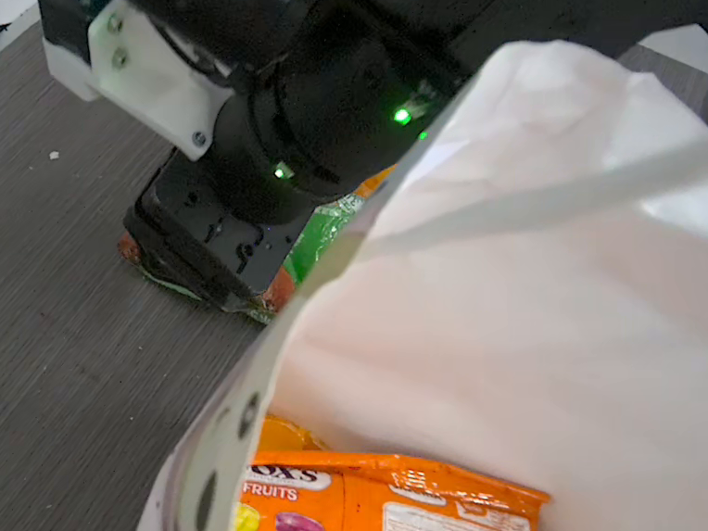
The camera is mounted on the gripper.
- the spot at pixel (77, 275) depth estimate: 382 millimeters
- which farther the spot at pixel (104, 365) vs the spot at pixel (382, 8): the spot at pixel (104, 365)
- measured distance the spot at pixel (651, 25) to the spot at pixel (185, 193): 161 millimeters
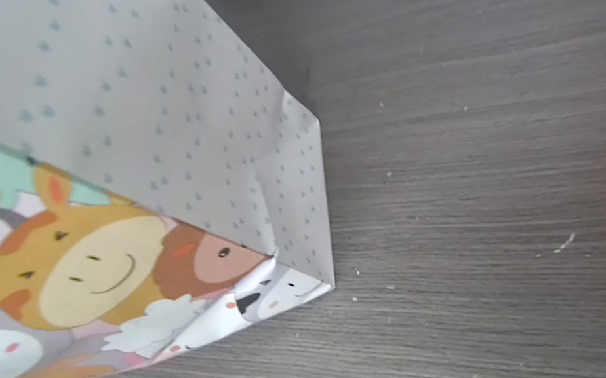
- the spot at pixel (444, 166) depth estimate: 242 millimeters
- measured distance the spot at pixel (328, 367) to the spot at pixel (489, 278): 96 millimeters
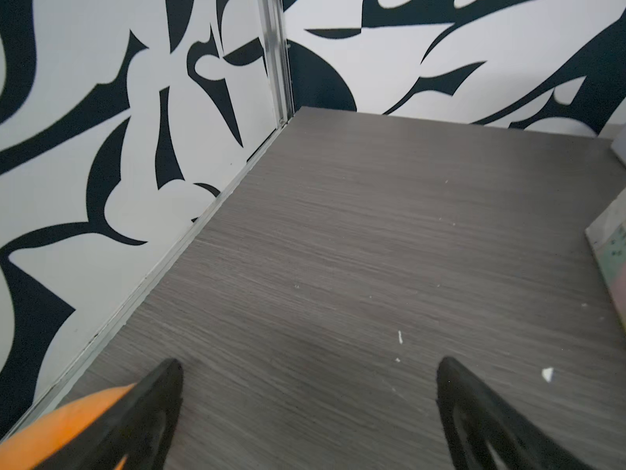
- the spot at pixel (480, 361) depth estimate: 210 millimeters
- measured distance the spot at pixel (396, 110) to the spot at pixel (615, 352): 423 millimeters
